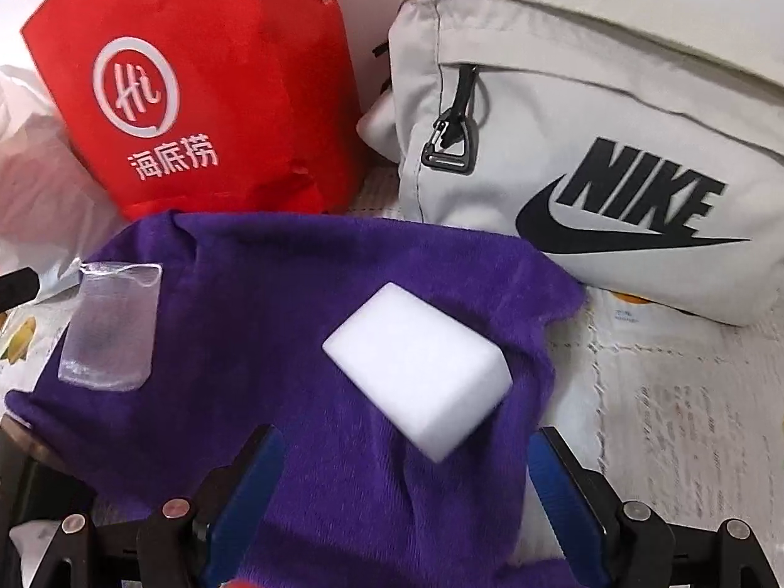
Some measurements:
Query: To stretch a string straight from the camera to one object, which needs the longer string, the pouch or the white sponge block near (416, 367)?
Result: The pouch.
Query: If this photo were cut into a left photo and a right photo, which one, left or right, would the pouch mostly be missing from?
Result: Right.
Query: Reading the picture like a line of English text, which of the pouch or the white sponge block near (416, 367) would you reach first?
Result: The pouch.
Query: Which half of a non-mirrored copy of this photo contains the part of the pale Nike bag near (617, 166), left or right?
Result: Right.
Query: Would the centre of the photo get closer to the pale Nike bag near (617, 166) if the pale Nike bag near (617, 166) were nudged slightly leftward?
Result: Yes.
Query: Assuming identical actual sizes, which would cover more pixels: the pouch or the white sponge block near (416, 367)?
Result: The white sponge block.
